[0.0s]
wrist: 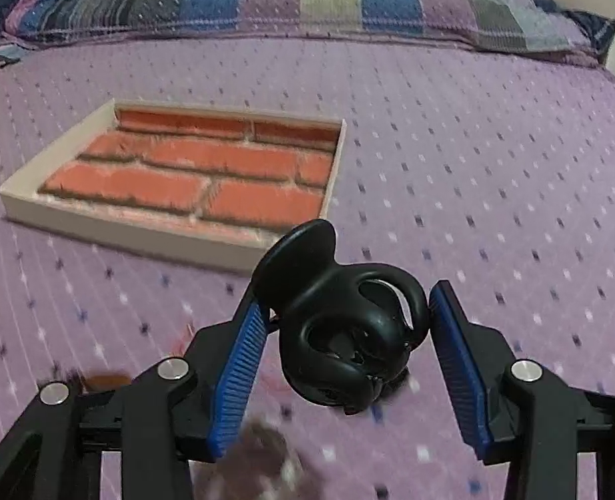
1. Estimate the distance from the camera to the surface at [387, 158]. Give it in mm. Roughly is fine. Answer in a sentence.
The z-distance from the camera to the surface at [387, 158] is 474 millimetres.
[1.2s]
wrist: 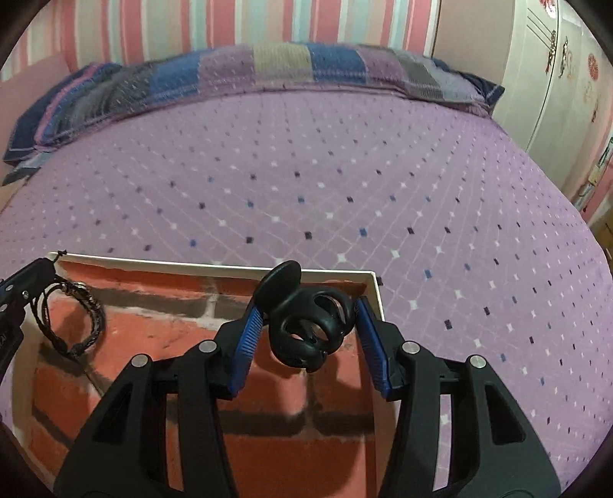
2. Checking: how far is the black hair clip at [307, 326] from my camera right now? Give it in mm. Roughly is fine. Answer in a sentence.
The distance between the lens and the black hair clip at [307, 326] is 103 millimetres.
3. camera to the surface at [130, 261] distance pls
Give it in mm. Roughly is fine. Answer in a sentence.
The estimated depth of the surface at [130, 261] from the camera is 150 millimetres.
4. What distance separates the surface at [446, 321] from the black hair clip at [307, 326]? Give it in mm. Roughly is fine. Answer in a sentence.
The straight-line distance between the surface at [446, 321] and the black hair clip at [307, 326] is 136 millimetres.
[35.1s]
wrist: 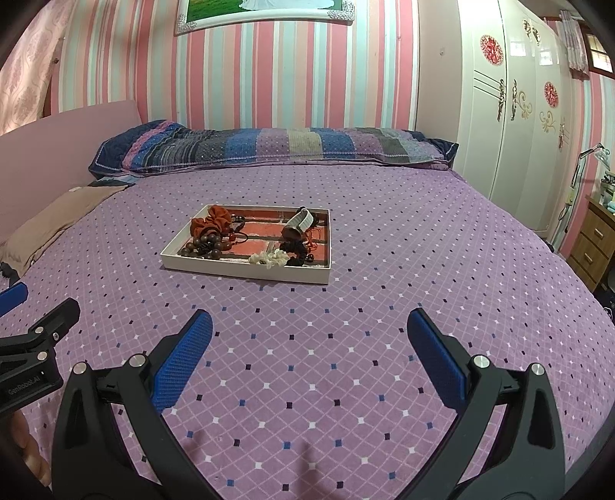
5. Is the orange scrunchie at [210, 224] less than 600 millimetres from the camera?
Yes.
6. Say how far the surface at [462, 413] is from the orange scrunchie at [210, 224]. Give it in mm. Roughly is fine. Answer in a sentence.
The distance of the surface at [462, 413] from the orange scrunchie at [210, 224] is about 538 millimetres.
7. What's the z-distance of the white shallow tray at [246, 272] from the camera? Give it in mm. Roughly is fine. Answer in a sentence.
The camera is separated from the white shallow tray at [246, 272] by 405 millimetres.
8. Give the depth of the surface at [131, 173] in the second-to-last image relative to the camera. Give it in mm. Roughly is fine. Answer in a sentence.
The surface at [131, 173] in the second-to-last image lies at roughly 286 millimetres from the camera.
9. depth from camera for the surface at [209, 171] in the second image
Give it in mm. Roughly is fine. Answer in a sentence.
The distance between the lens and the surface at [209, 171] in the second image is 280 millimetres.
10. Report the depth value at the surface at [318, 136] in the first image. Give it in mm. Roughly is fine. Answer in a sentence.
From the lens, the surface at [318, 136] in the first image is about 486 millimetres away.
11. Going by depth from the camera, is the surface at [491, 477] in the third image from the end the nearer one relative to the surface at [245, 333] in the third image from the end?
No.
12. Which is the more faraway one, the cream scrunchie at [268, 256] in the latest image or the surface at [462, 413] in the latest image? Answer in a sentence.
Of the pair the cream scrunchie at [268, 256] in the latest image and the surface at [462, 413] in the latest image, the one farther out is the cream scrunchie at [268, 256] in the latest image.
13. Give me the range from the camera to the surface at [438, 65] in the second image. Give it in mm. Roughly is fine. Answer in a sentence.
The surface at [438, 65] in the second image is at a depth of 783 millimetres.
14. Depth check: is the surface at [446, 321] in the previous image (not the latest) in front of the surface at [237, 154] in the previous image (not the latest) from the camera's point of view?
Yes.
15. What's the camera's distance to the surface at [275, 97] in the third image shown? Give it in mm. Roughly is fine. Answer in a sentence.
The surface at [275, 97] in the third image shown lies at roughly 1475 millimetres from the camera.
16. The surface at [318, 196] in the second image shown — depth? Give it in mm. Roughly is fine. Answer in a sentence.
From the lens, the surface at [318, 196] in the second image shown is about 252 millimetres away.
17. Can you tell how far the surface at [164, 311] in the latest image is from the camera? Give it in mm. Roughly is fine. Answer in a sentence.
The distance from the camera to the surface at [164, 311] in the latest image is 328 millimetres.
